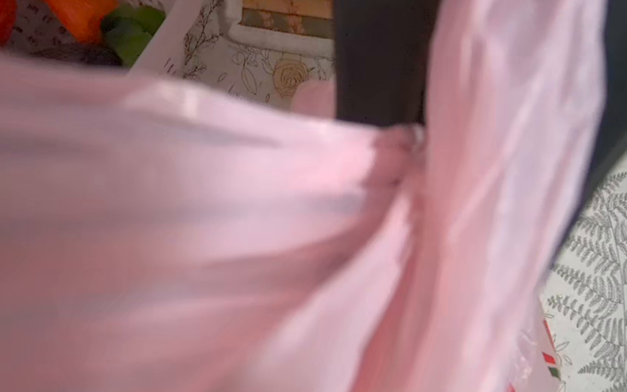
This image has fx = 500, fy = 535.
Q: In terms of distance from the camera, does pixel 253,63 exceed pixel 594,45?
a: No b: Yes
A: b
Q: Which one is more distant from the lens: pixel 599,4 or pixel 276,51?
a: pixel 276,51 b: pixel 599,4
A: a
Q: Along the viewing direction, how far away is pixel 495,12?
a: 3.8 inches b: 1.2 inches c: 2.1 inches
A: c
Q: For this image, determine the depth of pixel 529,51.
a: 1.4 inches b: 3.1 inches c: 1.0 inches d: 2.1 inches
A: d
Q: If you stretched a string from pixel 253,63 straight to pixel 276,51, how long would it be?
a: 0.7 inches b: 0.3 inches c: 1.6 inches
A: a
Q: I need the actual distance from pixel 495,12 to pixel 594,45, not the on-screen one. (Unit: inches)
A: 0.4 inches.
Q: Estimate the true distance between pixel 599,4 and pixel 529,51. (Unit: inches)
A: 0.3 inches.
